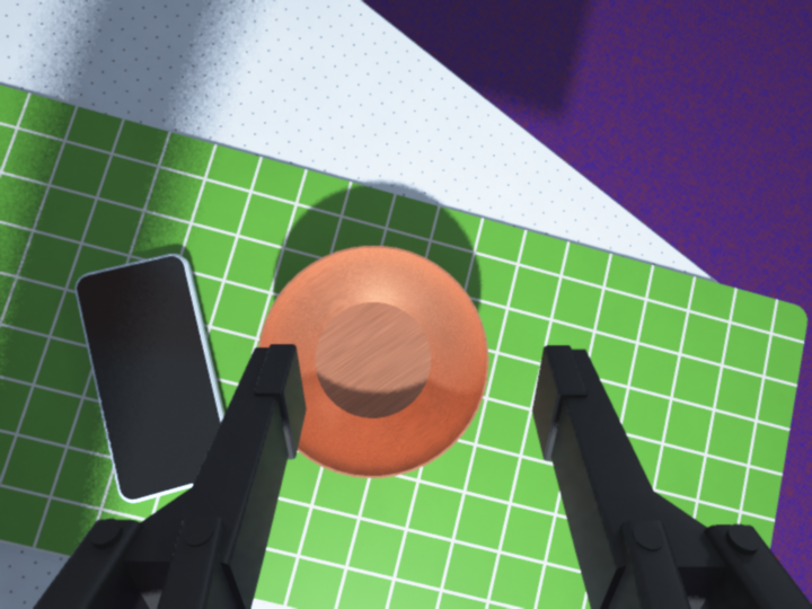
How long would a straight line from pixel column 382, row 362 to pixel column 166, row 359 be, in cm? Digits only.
14.3
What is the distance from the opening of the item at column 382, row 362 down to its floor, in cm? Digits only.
4.1
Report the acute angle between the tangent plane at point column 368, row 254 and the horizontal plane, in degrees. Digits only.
67
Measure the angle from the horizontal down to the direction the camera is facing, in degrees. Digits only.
82
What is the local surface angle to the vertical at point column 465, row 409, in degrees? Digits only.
26
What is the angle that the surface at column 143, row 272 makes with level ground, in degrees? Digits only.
0
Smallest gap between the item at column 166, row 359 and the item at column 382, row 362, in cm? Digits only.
4.6
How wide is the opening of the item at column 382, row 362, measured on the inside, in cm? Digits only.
13.9
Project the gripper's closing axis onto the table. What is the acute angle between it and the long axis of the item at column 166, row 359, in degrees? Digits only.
75
